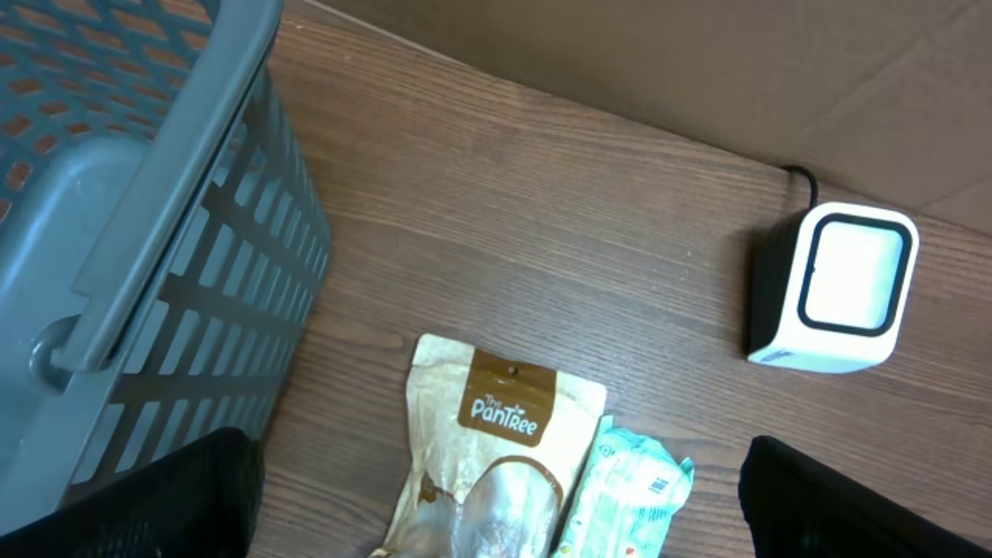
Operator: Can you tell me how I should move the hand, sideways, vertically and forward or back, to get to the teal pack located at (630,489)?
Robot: The teal pack located at (630,489) is 9.9 centimetres to the right, 23.1 centimetres down and 19.6 centimetres forward.
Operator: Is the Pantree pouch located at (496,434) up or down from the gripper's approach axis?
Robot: In the end effector's frame, the vertical direction toward the Pantree pouch located at (496,434) is down.
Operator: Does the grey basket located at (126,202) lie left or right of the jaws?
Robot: Left, I think.
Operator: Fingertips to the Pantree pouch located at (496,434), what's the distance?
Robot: The gap is 27.8 centimetres.
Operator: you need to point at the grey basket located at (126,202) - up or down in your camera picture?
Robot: The answer is up.
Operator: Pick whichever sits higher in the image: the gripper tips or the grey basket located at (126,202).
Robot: In the image, the grey basket located at (126,202) appears higher than the gripper tips.
